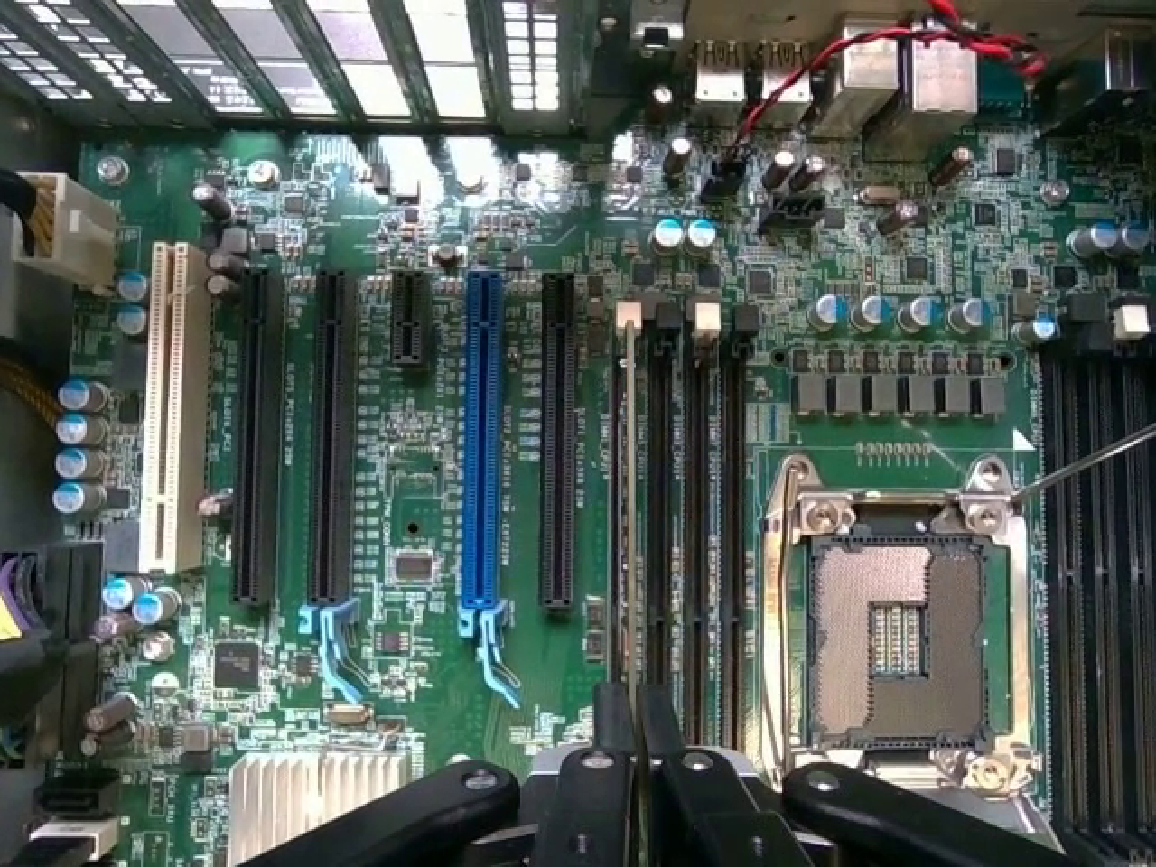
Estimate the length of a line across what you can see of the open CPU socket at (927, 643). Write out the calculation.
True size ≈ 7.8 cm
Opposite edges: (760, 642), (1029, 645)
Apparent size = √((1029 - 760)² + (645 - 642)²) = 269 px
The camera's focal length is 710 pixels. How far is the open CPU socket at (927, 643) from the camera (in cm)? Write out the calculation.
Depth = focal length · true size / apparent size = 710 · 7.8 / 269 = 20.6 cm
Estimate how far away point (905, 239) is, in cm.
20.6
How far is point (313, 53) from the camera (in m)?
0.167
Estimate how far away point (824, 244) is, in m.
0.205
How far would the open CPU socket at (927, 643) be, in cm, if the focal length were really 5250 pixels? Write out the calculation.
Depth = focal length · true size / apparent size = 5250 · 7.8 / 269 = 152.2 cm
